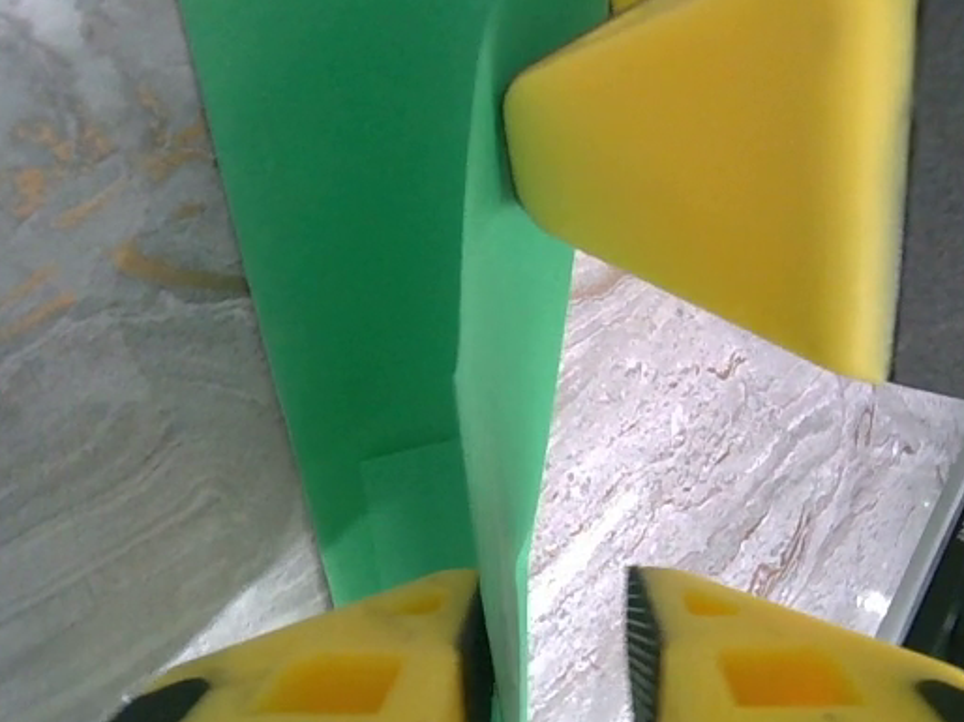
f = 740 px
Query: Is the thin bright green paper sheet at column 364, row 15 positioned less than 200 millimeters from the arm's fingertips?
Result: Yes
